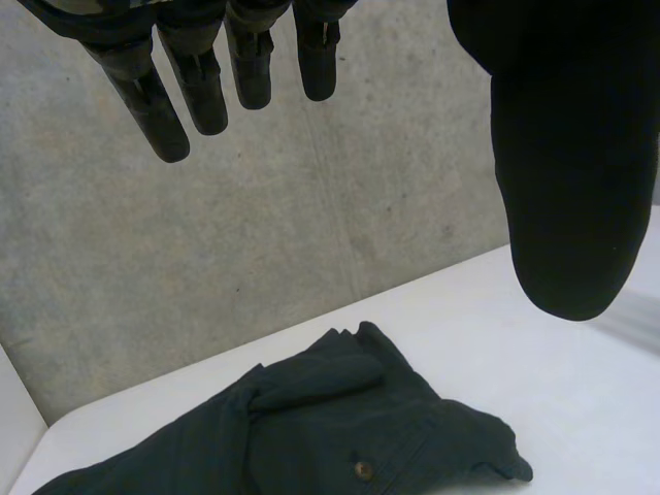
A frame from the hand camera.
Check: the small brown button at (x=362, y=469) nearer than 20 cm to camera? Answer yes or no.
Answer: no
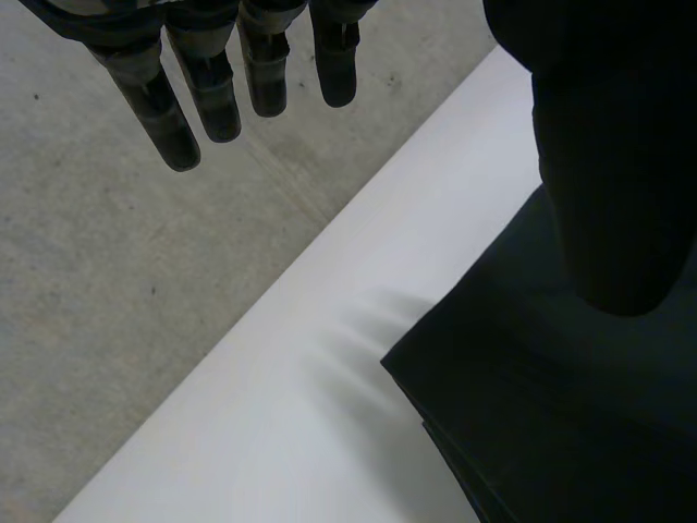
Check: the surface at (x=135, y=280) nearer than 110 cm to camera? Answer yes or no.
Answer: yes
